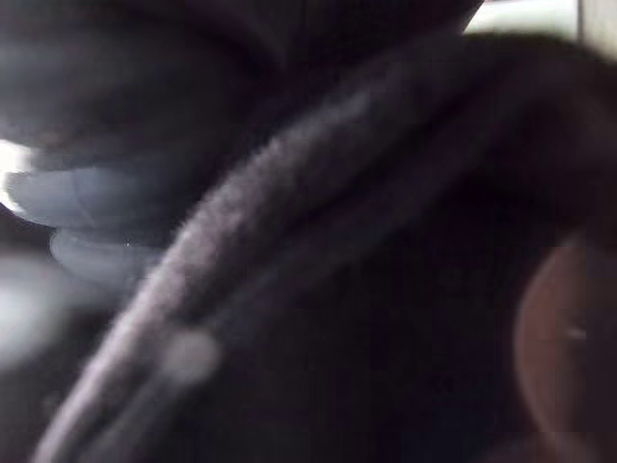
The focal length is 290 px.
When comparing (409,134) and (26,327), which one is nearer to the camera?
(409,134)

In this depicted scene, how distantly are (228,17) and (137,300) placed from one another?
0.05 meters

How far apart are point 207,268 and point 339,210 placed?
2.5 centimetres

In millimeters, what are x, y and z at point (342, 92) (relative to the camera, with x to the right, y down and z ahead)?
(7, -25, 49)

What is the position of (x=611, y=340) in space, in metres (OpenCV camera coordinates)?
(0.055, 0.017, 0.050)

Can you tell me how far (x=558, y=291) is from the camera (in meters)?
0.05

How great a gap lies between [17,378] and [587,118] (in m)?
0.14

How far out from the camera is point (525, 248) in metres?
0.05

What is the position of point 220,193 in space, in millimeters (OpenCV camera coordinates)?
(-13, -8, 49)

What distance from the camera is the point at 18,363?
7.2 centimetres

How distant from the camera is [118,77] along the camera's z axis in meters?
0.05

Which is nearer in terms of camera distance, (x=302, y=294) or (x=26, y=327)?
(x=302, y=294)

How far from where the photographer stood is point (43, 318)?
0.07m

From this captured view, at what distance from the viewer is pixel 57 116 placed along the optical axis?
0.166 feet

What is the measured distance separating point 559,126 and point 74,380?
97 millimetres

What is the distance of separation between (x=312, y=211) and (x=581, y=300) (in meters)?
0.05

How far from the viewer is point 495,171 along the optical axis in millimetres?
52

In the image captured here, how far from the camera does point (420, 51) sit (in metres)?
0.05

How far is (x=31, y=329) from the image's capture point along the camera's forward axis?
0.237ft

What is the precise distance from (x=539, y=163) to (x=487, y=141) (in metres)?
0.01

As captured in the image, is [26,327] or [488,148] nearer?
[488,148]
